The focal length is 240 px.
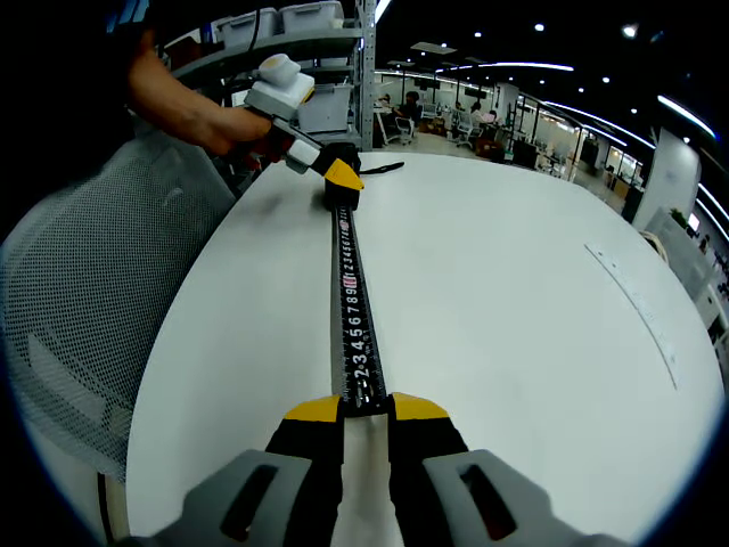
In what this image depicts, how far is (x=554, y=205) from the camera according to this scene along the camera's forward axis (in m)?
0.40

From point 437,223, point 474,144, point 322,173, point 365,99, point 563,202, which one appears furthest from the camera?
point 474,144

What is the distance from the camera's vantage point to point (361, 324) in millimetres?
156

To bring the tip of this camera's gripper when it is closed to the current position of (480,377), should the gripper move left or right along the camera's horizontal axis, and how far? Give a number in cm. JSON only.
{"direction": "right", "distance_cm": 7.2}

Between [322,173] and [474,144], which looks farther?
[474,144]

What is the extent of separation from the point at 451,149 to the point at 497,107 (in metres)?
2.41

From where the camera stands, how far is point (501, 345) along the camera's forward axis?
0.526 ft

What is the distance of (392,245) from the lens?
251 mm

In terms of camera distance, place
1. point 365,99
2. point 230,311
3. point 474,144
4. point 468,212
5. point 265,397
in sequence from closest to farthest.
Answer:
point 265,397 → point 230,311 → point 468,212 → point 365,99 → point 474,144

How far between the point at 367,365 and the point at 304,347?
0.05m

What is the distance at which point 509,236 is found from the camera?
10.95 inches

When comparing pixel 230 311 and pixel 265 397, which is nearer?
pixel 265 397

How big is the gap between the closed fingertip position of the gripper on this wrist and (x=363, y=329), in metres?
0.04

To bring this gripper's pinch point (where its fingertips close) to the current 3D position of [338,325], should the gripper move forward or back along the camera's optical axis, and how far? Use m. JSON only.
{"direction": "forward", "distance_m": 0.034}

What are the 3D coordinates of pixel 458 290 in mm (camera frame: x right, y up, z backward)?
(80, -7, -204)

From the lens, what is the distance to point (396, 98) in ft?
15.36

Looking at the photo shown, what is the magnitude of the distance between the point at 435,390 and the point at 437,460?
0.09 m

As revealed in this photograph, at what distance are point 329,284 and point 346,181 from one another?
13.3cm

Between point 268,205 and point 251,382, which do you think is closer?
point 251,382

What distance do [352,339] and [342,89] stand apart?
1.23 metres

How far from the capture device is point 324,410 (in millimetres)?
85

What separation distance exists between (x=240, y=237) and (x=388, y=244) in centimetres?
18.1

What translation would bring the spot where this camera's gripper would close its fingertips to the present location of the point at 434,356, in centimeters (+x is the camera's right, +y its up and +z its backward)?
(4.1, 1.1, -3.1)

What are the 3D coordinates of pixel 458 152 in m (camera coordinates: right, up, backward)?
(1.648, 2.388, -3.741)

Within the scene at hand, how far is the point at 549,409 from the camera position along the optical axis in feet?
0.38

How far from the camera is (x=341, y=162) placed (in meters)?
0.26

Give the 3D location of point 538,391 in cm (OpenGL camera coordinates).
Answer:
(12.2, -7.9, -12.9)
